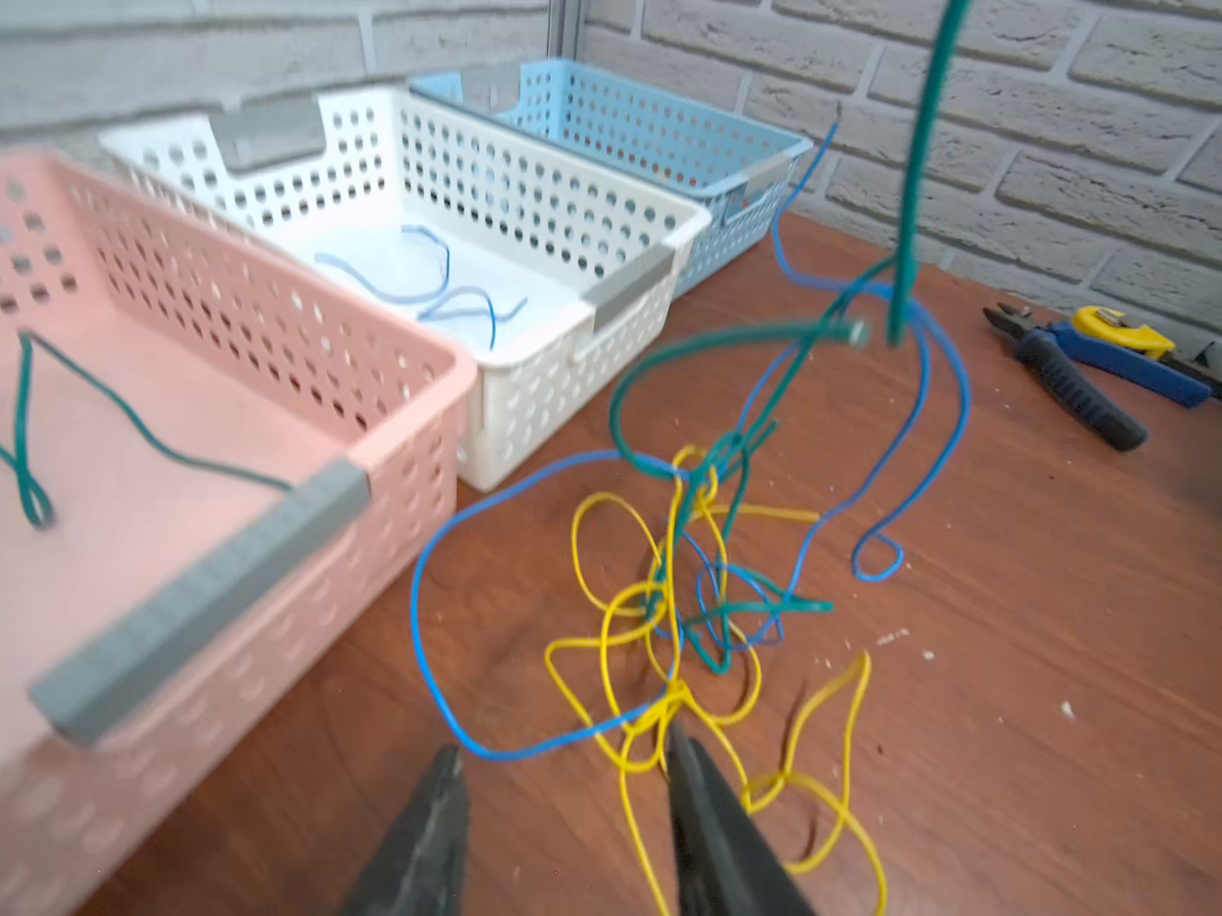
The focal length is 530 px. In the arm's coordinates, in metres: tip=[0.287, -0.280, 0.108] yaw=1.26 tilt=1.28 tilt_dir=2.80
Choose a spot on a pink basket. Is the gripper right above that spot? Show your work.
Pink basket: pixel (5, 634)
Spot straight below the gripper: (546, 878)
Gap right in the picture ≈ -0.198 m
Gap up in the picture ≈ 0.064 m
Picture right, in the arm's axes = (cos(yaw), sin(yaw)) = (cos(1.26), sin(1.26)) = (0.306, 0.952)
Picture up, in the arm's axes = (-sin(yaw), cos(yaw)) = (-0.952, 0.306)
Move = gap right × picture right + gap up × picture up = -0.198 × (0.306, 0.952) + 0.064 × (-0.952, 0.306) = (-0.122, -0.169) m
Goal = tip + move = (0.287, -0.280) + (-0.122, -0.169) = (0.165, -0.449) m
Length of the move = √((-0.122)² + (-0.169)²) = 0.208 m
Lined up (within 0.02 m)? 0.208 ≥ 0.02, so no
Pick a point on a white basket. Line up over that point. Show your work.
White basket: pixel (562, 234)
Spot straight below the gripper: (546, 878)
Gap right in the picture ≈ -0.004 m
Gap up in the picture ≈ 0.346 m
Picture right, in the arm's axes = (cos(yaw), sin(yaw)) = (cos(1.26), sin(1.26)) = (0.306, 0.952)
Picture up, in the arm's axes = (-sin(yaw), cos(yaw)) = (-0.952, 0.306)
Move = gap right × picture right + gap up × picture up = -0.004 × (0.306, 0.952) + 0.346 × (-0.952, 0.306) = (-0.331, 0.102) m
Goal = tip + move = (0.287, -0.280) + (-0.331, 0.102) = (-0.044, -0.178) m
Length of the move = √((-0.331)² + 0.102²) = 0.346 m
Lined up before moving (within 0.02 m)? 0.346 ≥ 0.02, so no
